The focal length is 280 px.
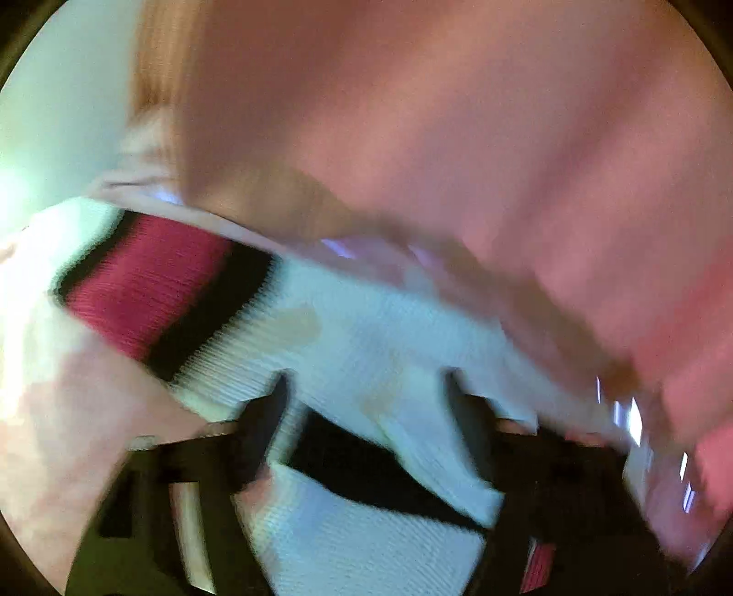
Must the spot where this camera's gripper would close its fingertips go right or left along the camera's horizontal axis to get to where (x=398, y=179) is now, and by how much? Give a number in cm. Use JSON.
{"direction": "right", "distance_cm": 2.6}

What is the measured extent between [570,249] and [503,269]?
0.07m

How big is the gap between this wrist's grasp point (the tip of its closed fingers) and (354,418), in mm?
87

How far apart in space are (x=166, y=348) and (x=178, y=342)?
0.01m

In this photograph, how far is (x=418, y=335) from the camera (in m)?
0.27

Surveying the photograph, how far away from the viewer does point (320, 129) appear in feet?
0.65

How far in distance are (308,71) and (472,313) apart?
28.5 centimetres

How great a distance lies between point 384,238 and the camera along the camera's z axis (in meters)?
0.25

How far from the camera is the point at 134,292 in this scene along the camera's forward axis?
0.18 metres

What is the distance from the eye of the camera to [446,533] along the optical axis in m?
0.15

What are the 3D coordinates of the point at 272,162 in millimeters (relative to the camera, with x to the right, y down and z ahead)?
(-85, -124, 224)

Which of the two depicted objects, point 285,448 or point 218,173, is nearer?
point 285,448

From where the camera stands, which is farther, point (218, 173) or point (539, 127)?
point (218, 173)

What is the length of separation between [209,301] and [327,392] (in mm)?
124

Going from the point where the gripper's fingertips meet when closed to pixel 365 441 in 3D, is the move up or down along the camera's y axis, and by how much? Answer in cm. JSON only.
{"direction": "down", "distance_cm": 6.9}

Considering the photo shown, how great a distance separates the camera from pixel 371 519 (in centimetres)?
14.6

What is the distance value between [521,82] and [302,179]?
0.20 metres

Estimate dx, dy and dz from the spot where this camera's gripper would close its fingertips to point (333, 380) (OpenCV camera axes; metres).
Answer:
(-0.025, 0.029, 0.082)

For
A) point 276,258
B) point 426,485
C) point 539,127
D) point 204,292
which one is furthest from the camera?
point 276,258

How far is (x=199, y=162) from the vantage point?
207 mm

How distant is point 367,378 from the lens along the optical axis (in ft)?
0.73

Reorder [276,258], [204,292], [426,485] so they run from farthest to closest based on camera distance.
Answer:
1. [276,258]
2. [204,292]
3. [426,485]

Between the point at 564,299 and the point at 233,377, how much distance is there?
308 millimetres

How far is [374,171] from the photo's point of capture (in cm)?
20.6

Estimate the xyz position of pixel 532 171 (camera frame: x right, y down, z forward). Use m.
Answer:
(0.125, -0.096, 0.167)

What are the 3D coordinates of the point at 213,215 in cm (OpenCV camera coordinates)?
(-16.3, -9.0, 25.9)

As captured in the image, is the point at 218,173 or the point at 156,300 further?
the point at 218,173
